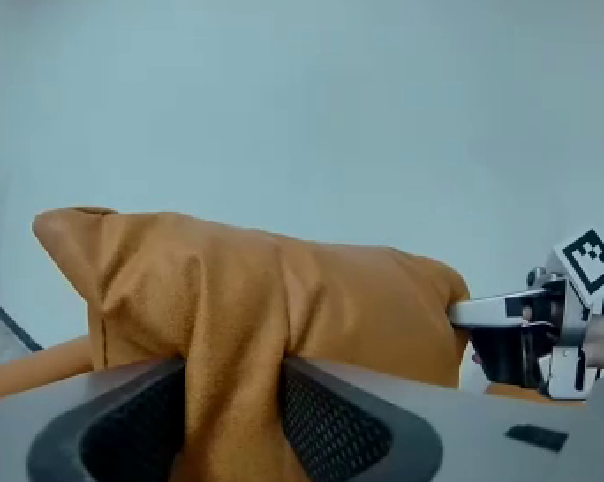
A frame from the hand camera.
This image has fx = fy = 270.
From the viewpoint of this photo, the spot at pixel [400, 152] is 0.73 m away.
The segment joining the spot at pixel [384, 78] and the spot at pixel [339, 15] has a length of 0.27 m.
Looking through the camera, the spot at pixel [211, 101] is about 0.76 m away.
